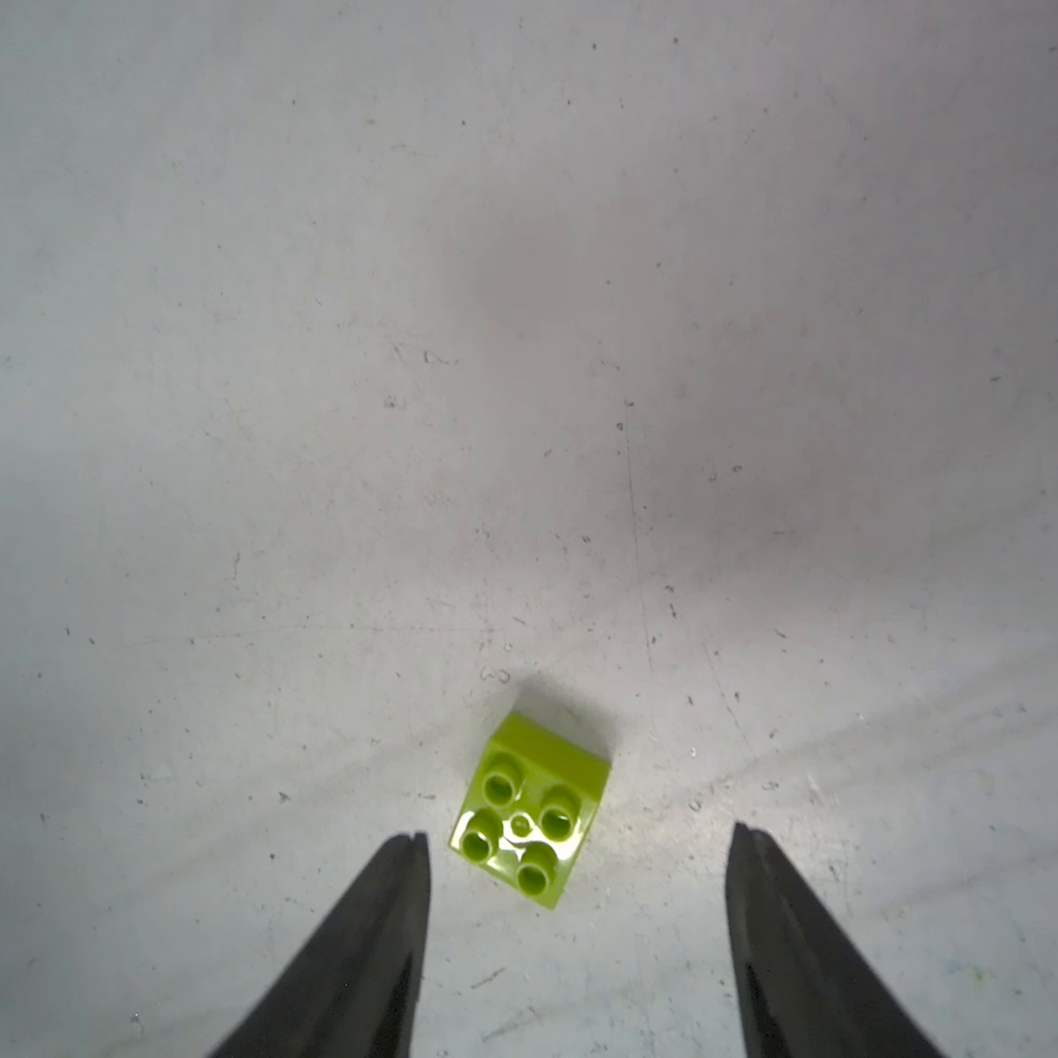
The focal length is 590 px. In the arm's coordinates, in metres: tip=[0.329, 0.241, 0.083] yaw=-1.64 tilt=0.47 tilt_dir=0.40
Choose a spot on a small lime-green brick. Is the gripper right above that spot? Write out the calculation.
Small lime-green brick: pixel (534, 795)
Going straight down, the gripper lands at: (633, 716)
Gap right in the picture ≈ -0.021 m
Gap up in the picture ≈ -0.013 m
Picture right, in the arm's axes = (cos(yaw), sin(yaw)) = (cos(-1.64), sin(-1.64)) = (-0.069, -0.998)
Picture up, in the arm's axes = (-sin(yaw), cos(yaw)) = (0.998, -0.069)
Move = gap right × picture right + gap up × picture up = -0.021 × (-0.069, -0.998) + (-0.013) × (0.998, -0.069) = (-0.012, 0.022) m
Target = tip + move = (0.329, 0.241) + (-0.012, 0.022) = (0.317, 0.263) m
Distance to move = √((-0.012)² + 0.022²) = 0.025 m
Lined up (within 0.02 m)? 0.025 ≥ 0.02, so no
